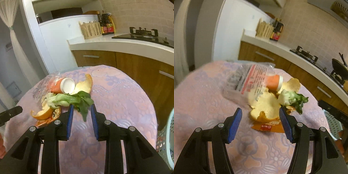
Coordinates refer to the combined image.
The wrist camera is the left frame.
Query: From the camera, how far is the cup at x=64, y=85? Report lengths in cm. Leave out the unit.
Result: 24.5
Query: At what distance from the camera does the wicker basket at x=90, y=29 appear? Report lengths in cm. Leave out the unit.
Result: 57.9
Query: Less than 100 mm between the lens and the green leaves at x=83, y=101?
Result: No
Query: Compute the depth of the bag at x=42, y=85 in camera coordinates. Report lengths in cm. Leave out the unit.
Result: 26.3
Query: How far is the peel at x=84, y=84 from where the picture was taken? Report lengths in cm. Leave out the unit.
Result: 25.9
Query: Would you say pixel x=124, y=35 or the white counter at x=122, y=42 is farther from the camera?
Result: pixel x=124, y=35
